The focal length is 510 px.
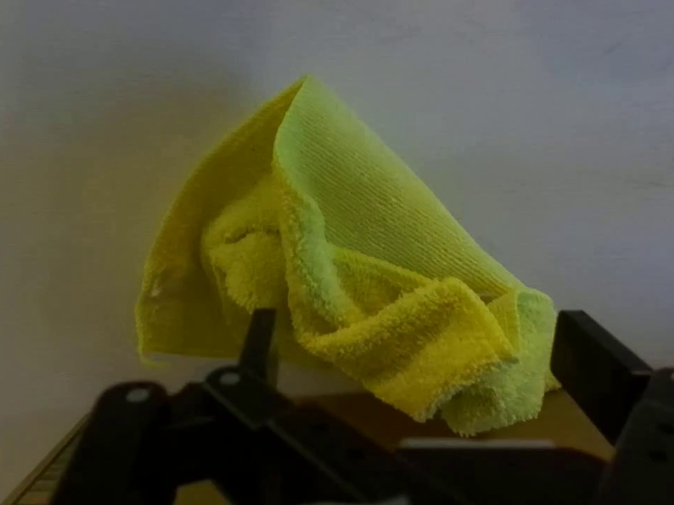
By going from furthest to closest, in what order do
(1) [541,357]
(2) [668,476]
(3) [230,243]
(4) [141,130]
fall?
(4) [141,130] → (3) [230,243] → (1) [541,357] → (2) [668,476]

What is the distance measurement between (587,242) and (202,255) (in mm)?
204

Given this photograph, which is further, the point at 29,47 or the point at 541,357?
the point at 29,47

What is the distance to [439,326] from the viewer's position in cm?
20.8

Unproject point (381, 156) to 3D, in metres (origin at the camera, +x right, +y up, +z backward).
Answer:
(0.019, 0.042, -0.227)

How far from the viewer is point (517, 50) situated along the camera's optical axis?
0.251 m

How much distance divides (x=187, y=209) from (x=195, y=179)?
0.016 metres

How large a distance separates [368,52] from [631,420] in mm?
213

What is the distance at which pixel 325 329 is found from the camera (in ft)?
0.740

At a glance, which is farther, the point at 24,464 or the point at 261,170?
the point at 24,464

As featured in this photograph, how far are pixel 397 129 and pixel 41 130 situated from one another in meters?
0.203

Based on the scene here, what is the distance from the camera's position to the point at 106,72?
27.7 cm

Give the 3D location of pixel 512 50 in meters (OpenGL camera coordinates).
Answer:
(0.084, 0.097, -0.251)

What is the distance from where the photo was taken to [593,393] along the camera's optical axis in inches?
5.45

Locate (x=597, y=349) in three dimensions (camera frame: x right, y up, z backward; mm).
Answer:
(68, -25, -137)

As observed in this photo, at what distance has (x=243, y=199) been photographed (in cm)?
25.6

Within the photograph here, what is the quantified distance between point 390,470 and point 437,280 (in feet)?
0.441

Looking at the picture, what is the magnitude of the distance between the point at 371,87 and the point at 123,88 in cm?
13.5

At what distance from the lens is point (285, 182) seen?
219 millimetres

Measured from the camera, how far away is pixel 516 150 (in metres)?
0.267

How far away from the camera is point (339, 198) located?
0.225m

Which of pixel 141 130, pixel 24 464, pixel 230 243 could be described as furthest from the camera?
pixel 24 464

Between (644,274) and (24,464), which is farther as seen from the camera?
(24,464)
